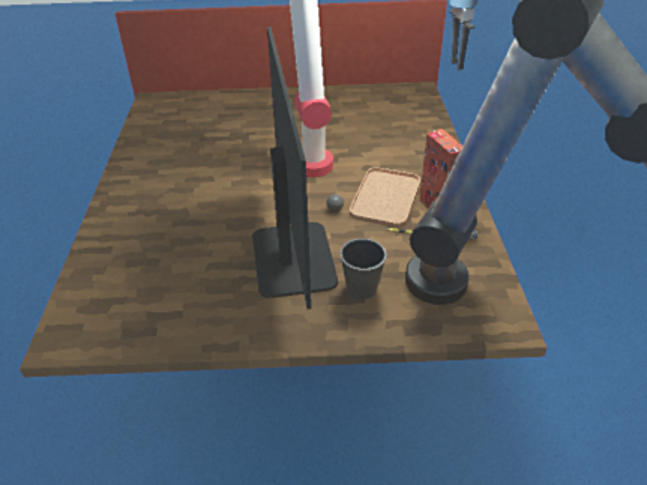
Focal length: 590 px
**Question:** The cup at <362, 257> or the tray at <385, 197>: which one is nearer the camera?
(A) the tray
(B) the cup
**Answer:** (B) the cup

**Question:** What's the depth of the monitor at <266, 253> in this frame?
(A) 132 cm
(B) 62 cm
(C) 29 cm
(D) 13 cm
**Answer:** (A) 132 cm

**Question:** What's the distance from my viewpoint to the point at <406, 209>?
(A) 660 cm
(B) 397 cm
(C) 239 cm
(D) 144 cm
**Answer:** (D) 144 cm

**Question:** For my depth test, please say which of the point at <325, 271> and the point at <389, 194> is the farther object.
(A) the point at <389, 194>
(B) the point at <325, 271>
**Answer:** (A) the point at <389, 194>

**Question:** How far is the point at <416, 233> from me, looking through this camera?
(A) 113 cm
(B) 57 cm
(C) 225 cm
**Answer:** (A) 113 cm

